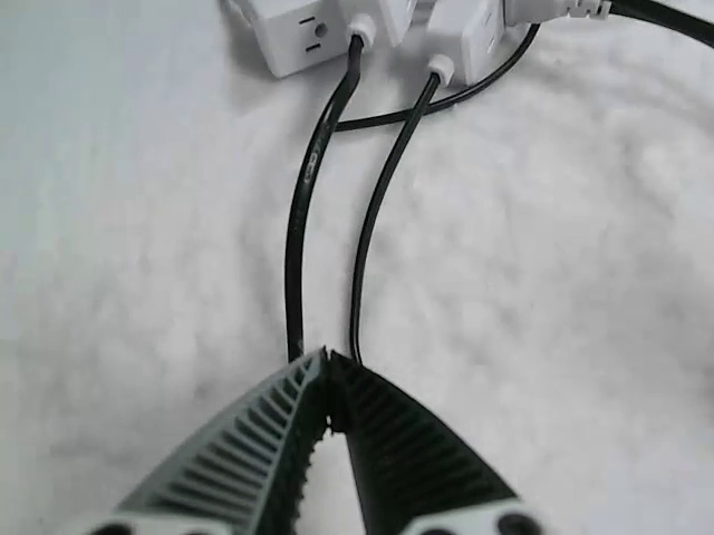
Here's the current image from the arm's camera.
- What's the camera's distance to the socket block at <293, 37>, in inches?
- roughly 7.0 inches
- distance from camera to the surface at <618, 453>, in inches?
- roughly 5.3 inches
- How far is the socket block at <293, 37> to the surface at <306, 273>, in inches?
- roughly 3.3 inches
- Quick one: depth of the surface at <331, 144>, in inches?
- roughly 6.8 inches
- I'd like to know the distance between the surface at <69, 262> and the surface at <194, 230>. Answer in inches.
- roughly 1.7 inches
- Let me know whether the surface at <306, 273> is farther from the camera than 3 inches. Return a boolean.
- true
